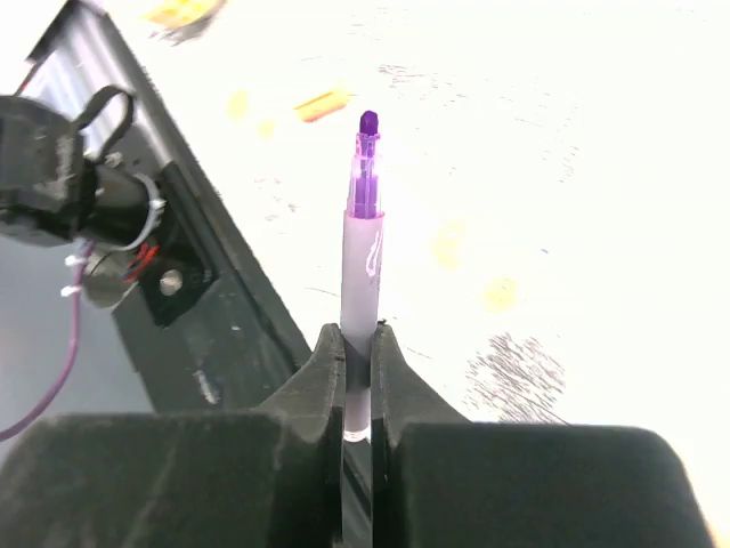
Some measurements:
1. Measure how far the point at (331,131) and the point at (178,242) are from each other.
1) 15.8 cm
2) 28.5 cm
1)
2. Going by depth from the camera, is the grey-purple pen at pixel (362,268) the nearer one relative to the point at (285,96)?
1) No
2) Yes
2)
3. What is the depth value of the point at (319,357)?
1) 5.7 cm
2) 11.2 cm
2)
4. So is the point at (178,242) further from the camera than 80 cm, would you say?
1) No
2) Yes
1)
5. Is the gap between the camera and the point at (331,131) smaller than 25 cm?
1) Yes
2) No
2)
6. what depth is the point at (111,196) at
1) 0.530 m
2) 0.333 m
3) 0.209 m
2)
